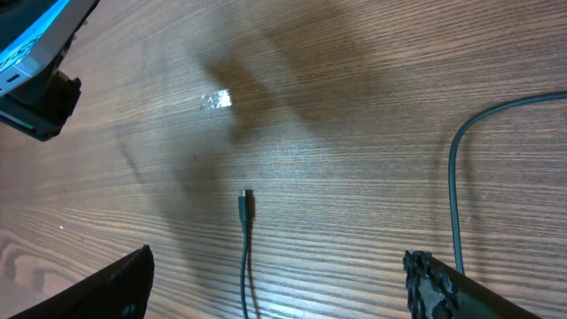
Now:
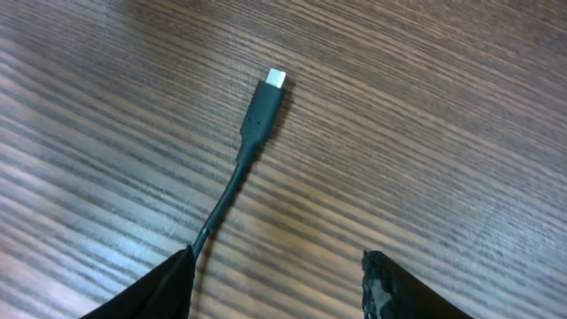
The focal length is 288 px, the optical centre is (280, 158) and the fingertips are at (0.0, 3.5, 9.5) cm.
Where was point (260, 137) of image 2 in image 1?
[245, 218]
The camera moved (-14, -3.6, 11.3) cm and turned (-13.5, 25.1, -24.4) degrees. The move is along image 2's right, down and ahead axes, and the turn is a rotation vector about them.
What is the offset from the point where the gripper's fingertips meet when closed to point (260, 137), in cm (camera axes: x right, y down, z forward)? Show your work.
Same point in image 1: (245, 218)
Lens distortion: small
Corrected for the turn = (245, 218) rotated by (13.5, -25.1, 24.4) degrees = (94, 102)
Parallax in x = 94 - 260 = -166 px
Pixels from centre = 94 - 280 = -186 px
Depth = (focal length * move right - pixels from centre * move ahead) / parallax = (288 * (-14) - (-186) * 11.3) / (-166) = (-4032 - (-2101.8)) / (-166) = -1930.2 / (-166) = 11.6 cm
Right of the camera = (x - centre x) * depth / focal length = (260 - 280) * 11.6 / 288 = -0.8 cm
Down from the camera = (y - centre y) * depth / focal length = (137 - 158) * 11.6 / 288 = -0.8 cm
Offset = (right, down, depth) - fingertips = (-0.8, -0.8, 11.6) - (0.0, 3.5, 9.5) = (-0.8, -4.3, 2.1) cm
If I closed now, would that point be between the fingertips? no
